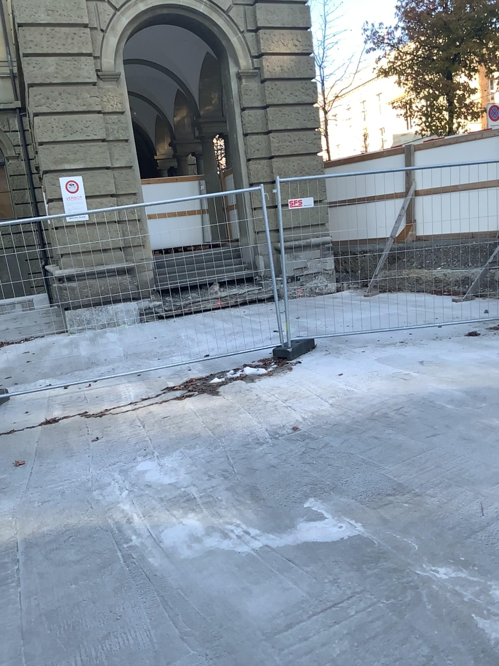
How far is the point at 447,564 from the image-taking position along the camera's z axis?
235 cm

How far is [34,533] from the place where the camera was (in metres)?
3.15

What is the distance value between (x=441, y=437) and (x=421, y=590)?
5.05 feet

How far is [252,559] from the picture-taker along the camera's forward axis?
102 inches

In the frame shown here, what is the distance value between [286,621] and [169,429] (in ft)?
8.32

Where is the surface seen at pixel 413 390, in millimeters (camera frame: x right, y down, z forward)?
(1362, 532, 4559)

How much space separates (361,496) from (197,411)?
2.20 m

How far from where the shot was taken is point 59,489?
3.68 m

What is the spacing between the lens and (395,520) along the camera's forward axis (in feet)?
8.99

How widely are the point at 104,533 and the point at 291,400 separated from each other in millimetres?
2153

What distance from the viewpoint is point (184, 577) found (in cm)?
253

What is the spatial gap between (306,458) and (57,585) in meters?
1.68

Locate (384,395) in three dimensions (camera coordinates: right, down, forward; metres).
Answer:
(1.12, 0.57, 4.53)

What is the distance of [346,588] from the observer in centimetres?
231

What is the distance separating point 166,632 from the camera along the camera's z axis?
220 cm

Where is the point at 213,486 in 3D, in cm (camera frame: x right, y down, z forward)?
(-22, 99, 341)

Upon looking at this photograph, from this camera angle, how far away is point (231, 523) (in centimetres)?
295
